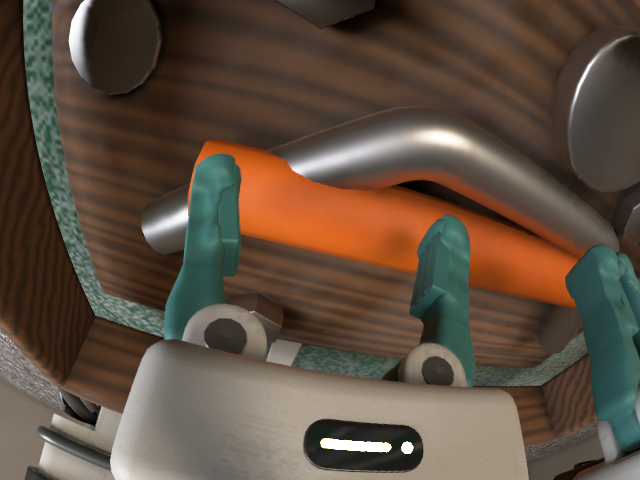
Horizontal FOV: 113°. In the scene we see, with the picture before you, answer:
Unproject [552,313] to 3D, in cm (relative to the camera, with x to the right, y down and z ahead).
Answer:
(22.0, 6.9, 24.7)

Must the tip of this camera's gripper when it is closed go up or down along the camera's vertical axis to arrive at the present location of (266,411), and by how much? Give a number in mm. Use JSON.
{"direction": "down", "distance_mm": 37}

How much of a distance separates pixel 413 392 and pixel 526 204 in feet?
0.453

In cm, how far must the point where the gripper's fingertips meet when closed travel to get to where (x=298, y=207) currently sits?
2.5

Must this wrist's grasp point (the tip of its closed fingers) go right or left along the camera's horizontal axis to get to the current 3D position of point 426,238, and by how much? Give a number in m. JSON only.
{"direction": "right", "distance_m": 0.035}

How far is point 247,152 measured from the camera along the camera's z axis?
5.65 inches

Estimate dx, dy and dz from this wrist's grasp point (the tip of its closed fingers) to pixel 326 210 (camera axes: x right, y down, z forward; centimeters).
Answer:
(-0.4, 0.0, 2.1)

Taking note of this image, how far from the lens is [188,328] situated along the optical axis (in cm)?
6.3

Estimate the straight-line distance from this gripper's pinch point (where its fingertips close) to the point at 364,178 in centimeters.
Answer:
2.8

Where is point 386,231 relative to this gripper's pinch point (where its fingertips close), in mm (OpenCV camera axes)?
(24, 9, 26)

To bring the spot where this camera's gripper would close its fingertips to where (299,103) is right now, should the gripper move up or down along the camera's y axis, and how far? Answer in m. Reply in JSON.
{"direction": "up", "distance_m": 0.056}

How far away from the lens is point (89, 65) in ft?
0.424

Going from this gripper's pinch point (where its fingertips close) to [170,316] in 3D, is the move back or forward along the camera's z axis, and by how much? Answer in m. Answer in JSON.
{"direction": "back", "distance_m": 0.057}

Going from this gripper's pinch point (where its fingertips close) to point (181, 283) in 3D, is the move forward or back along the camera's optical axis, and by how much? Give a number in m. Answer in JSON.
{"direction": "back", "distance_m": 0.050}

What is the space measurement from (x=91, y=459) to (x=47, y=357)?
0.165 metres

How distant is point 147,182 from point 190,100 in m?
0.067

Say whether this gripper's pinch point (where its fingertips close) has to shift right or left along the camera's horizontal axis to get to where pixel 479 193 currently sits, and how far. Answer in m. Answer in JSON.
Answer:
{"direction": "right", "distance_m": 0.071}

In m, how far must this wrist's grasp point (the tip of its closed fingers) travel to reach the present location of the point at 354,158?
0.028

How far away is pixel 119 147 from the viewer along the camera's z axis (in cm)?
17.1

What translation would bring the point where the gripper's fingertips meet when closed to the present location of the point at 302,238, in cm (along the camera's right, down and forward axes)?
(-1.4, 1.2, 2.8)
